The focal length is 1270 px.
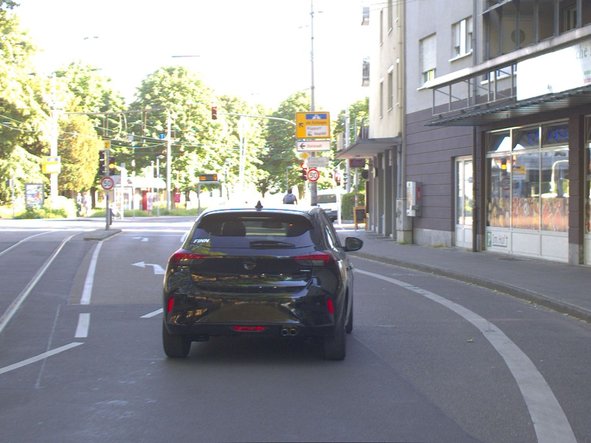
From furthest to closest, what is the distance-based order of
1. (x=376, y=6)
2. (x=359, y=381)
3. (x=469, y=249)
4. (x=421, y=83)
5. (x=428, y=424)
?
(x=376, y=6) > (x=421, y=83) > (x=469, y=249) > (x=359, y=381) > (x=428, y=424)

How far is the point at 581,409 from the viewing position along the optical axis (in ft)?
30.8

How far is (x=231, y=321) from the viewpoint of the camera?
1082 cm

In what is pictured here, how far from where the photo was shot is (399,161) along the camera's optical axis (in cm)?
4614

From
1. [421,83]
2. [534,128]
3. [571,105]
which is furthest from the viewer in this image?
[421,83]

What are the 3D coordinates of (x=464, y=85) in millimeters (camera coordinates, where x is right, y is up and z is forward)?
(4554, 3632, 34046)

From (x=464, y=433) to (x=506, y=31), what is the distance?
24128 millimetres

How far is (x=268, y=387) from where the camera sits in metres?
10.3

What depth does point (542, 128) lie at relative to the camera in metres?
28.6

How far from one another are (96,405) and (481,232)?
80.0 feet

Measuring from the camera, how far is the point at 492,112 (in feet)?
88.5

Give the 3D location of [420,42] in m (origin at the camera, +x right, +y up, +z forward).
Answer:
(3.84, 5.44, 38.64)

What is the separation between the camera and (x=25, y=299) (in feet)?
62.6

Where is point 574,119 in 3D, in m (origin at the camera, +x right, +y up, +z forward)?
(5.77, 2.11, 26.09)

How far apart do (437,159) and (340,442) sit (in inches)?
1153

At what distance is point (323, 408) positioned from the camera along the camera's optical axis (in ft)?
30.5

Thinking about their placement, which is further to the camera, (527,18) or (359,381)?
(527,18)

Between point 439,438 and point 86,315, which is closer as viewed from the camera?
point 439,438

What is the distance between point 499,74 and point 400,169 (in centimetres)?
1937

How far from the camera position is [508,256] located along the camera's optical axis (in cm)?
2970

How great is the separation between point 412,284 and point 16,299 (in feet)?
25.2

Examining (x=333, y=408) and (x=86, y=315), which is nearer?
(x=333, y=408)

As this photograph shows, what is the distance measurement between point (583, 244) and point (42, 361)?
15.9 metres
